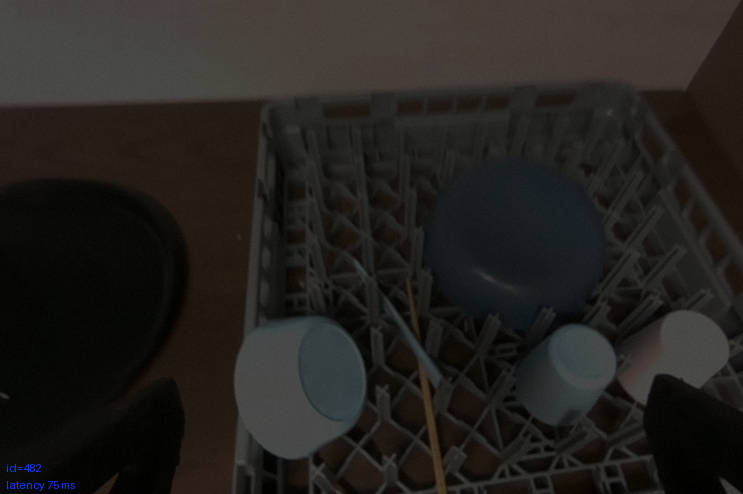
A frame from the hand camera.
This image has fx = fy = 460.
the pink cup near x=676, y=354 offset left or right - right: 22.1cm
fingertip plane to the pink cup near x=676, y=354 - 24.1cm
